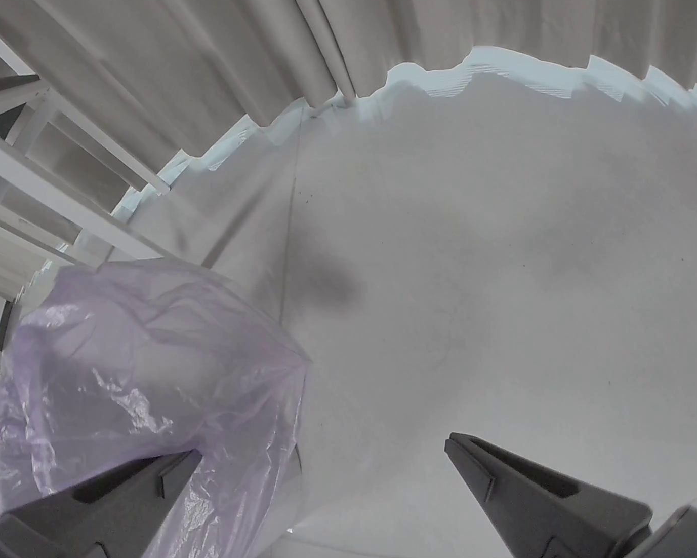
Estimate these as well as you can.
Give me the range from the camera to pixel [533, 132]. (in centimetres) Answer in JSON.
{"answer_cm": 33.2}
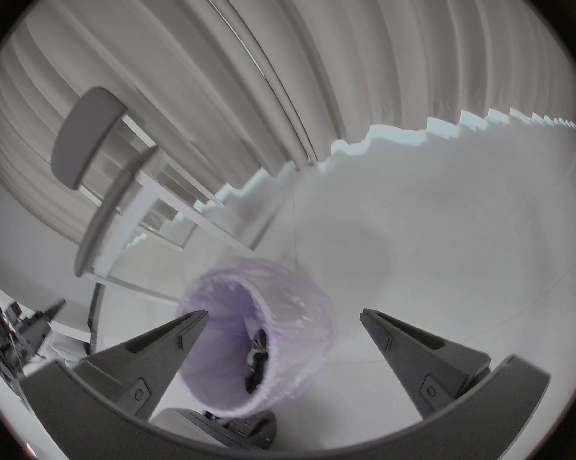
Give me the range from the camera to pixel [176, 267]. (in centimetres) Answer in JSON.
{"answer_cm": 74.5}
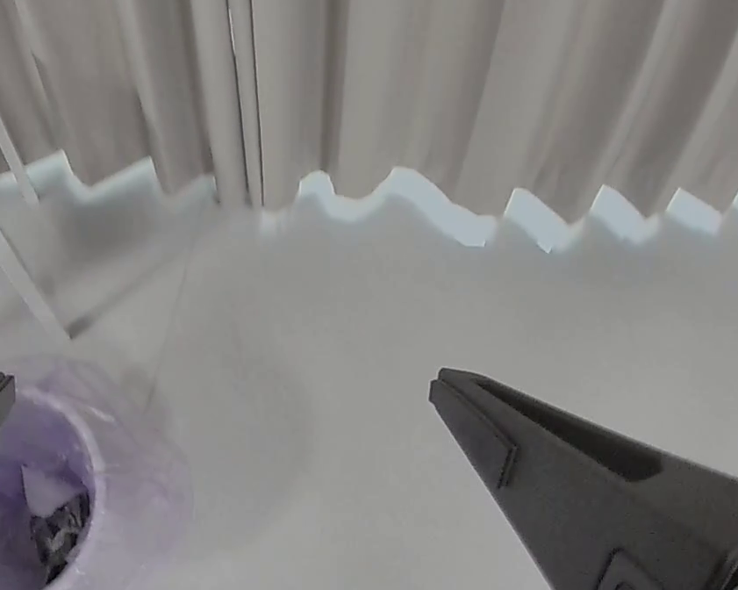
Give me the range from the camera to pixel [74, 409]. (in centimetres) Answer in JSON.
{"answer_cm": 37.6}
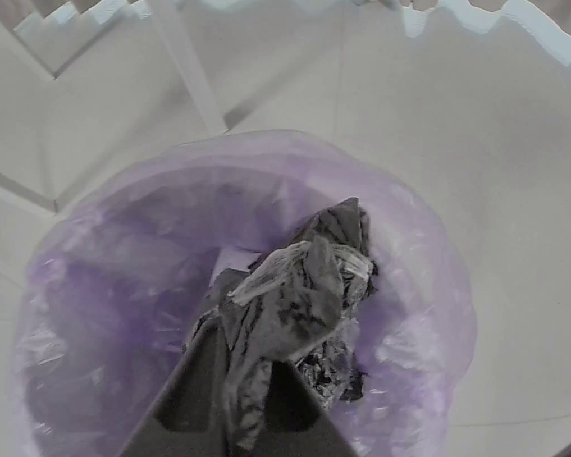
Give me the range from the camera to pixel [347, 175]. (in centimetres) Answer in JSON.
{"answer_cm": 14.6}
